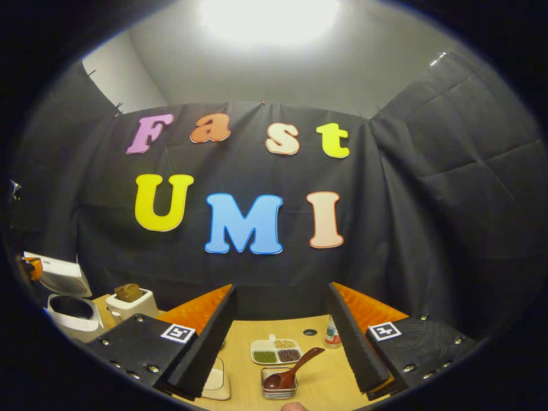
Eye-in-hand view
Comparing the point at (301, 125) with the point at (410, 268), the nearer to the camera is the point at (410, 268).
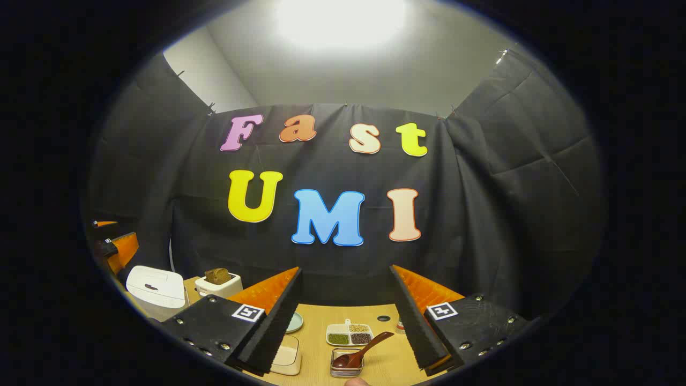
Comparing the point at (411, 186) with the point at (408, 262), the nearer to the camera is the point at (408, 262).
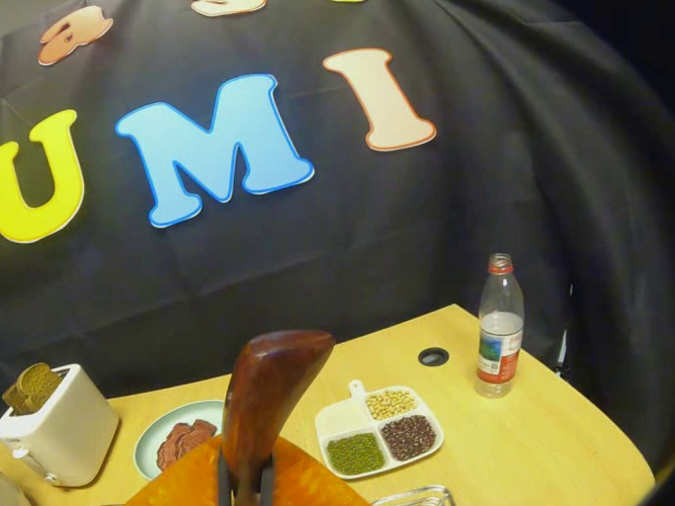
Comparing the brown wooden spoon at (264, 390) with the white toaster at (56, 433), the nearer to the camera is the brown wooden spoon.
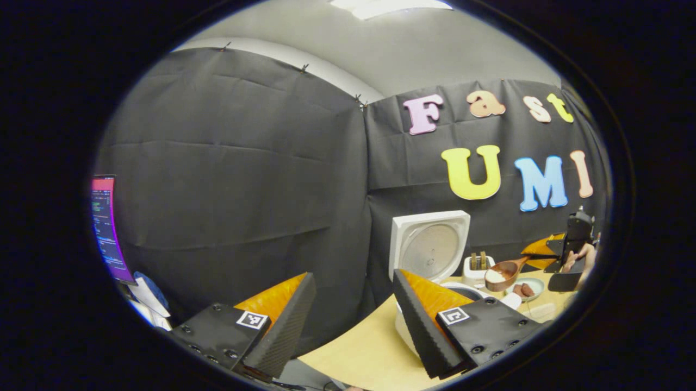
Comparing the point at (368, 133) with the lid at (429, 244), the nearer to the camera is the lid at (429, 244).
